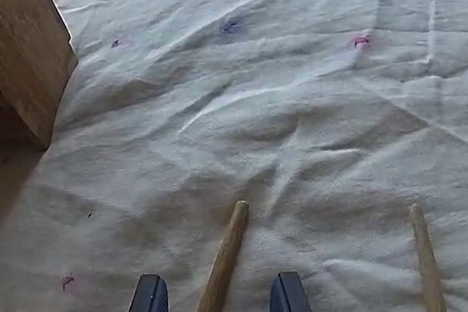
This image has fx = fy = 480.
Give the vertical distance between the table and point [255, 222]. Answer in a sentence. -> Relative to the table, the height of point [255, 222] is 0.0 cm.
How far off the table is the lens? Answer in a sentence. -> The camera is 12.3 cm above the table.
